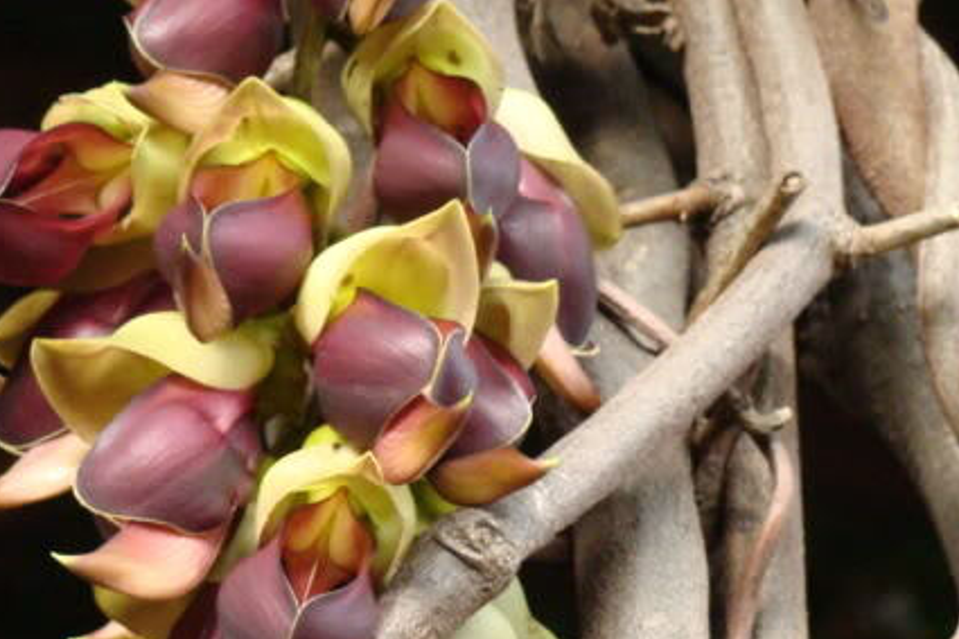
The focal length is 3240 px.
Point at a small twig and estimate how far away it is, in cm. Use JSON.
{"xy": [752, 238], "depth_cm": 72.6}
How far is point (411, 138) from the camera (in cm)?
66.3
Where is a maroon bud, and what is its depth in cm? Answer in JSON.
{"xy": [393, 384], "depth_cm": 61.6}
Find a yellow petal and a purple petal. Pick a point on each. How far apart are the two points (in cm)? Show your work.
Yellow petal: at (141, 364), depth ~ 65.1 cm
Purple petal: at (172, 457), depth ~ 62.6 cm
Offset across the image ~ 2.0 cm
Depth offset = 65.1 - 62.6 = 2.5 cm
Straight-line distance = sqrt(offset across the image**2 + depth offset**2) = sqrt(2.0**2 + 2.5**2) = 3.2 cm
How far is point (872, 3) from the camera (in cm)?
80.6
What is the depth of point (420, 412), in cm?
61.5
